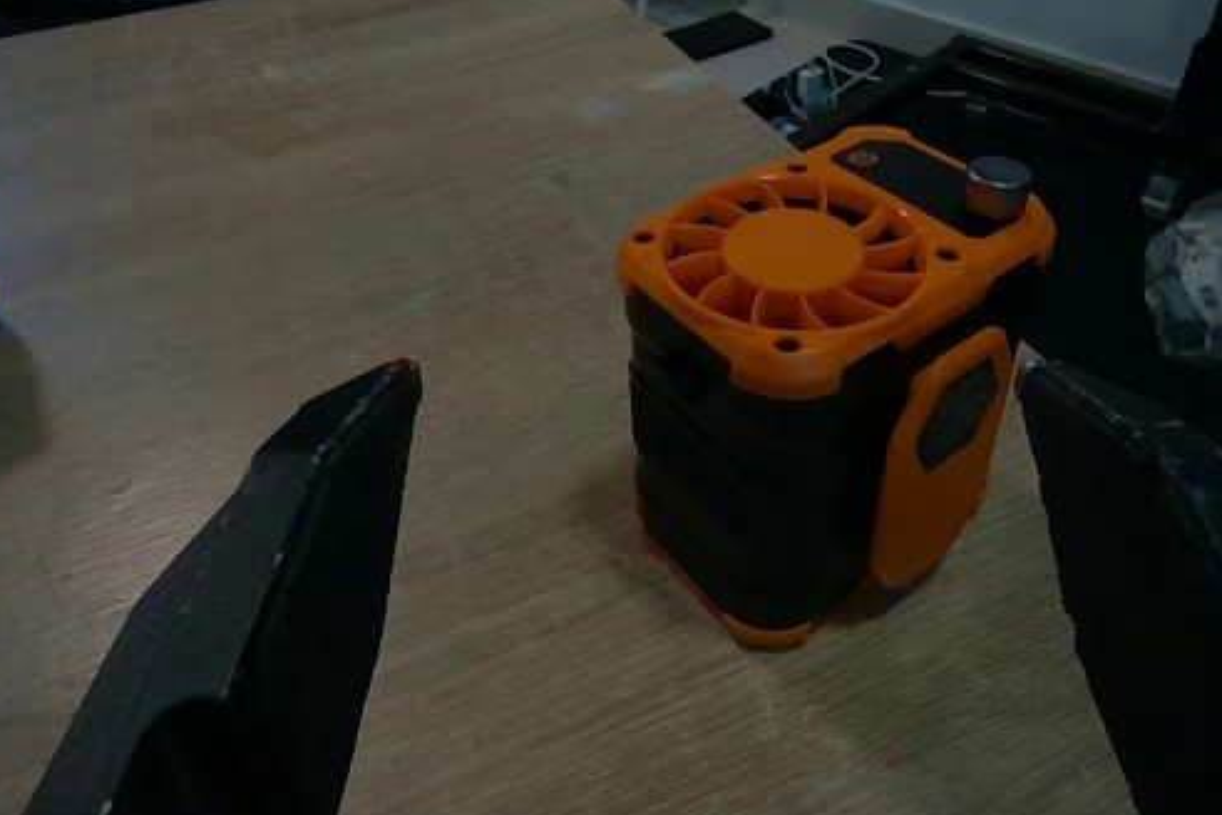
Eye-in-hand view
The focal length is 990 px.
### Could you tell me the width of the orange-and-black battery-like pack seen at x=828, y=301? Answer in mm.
I'd say 76 millimetres.

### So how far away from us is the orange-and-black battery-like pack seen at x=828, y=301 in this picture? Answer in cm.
It's roughly 18.0 centimetres from the lens.

